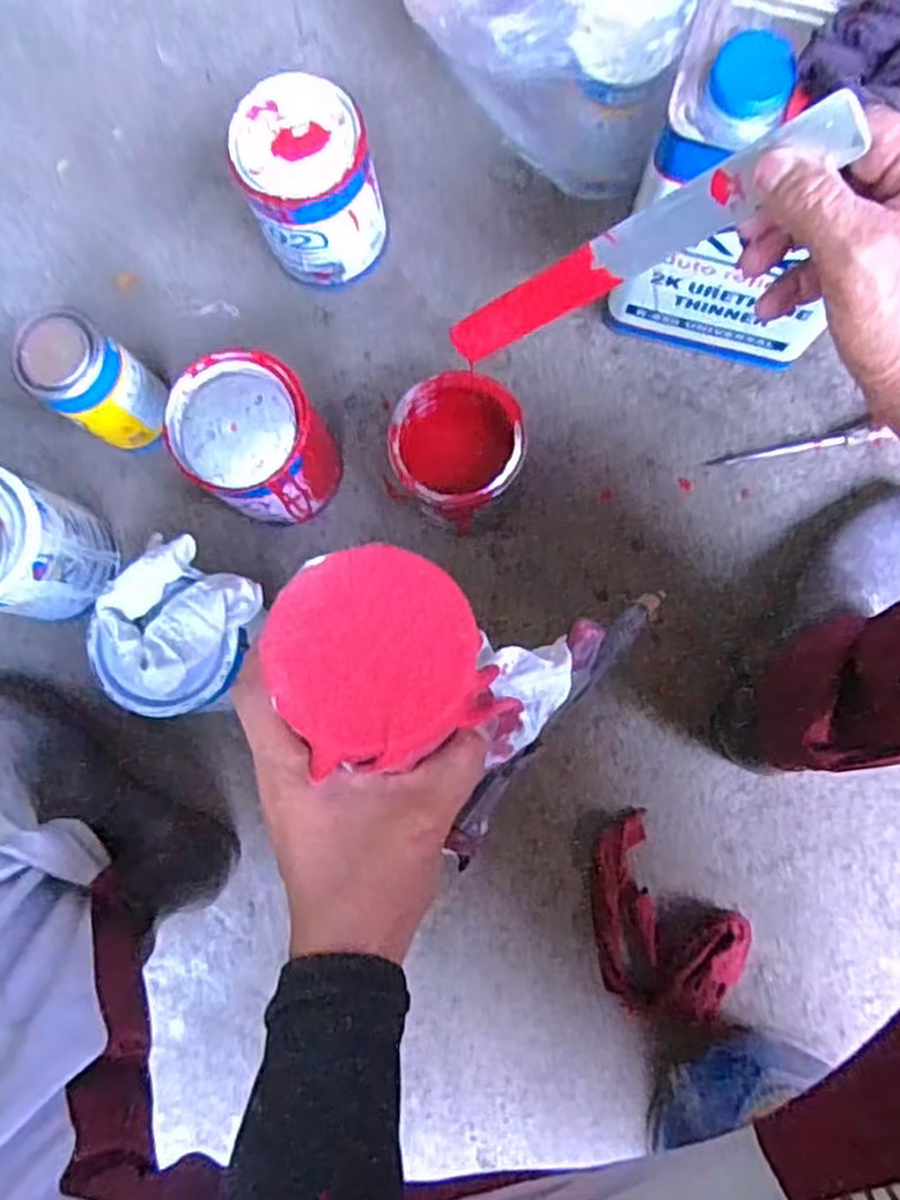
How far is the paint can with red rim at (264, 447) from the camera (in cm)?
63.6
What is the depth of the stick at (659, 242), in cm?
39.1
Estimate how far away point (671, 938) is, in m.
0.629
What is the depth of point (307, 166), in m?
0.617
